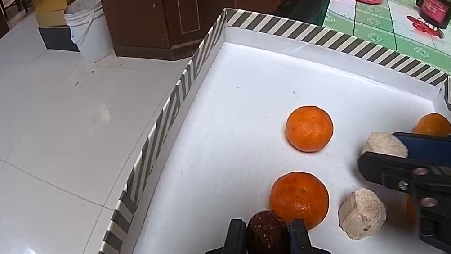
1. Would the oranges sit on the right once the photo is rotated through 180 degrees?
no
2. If the items were listed from top to bottom as they appear in the image, would the dark red date come after the oranges?
yes
3. Does dragging the oranges leftward take it away from the middle of the image?
no
4. Under the rule 'ignore the oranges unless it is the farther of it and the dark red date from the lens', is the oranges ignored?
no
